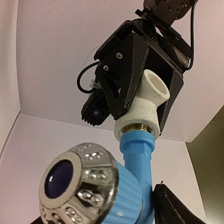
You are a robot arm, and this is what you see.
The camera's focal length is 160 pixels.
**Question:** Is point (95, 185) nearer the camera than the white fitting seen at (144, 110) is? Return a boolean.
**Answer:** True

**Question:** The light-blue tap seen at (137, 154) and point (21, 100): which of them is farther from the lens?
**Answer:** Point (21, 100) is further away.

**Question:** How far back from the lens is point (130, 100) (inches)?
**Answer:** 4.8 in from the camera.

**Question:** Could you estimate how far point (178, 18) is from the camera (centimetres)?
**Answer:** 20.1 cm or so.

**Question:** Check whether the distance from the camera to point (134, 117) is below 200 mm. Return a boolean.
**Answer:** True

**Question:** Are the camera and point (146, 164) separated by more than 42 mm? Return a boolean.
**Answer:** True

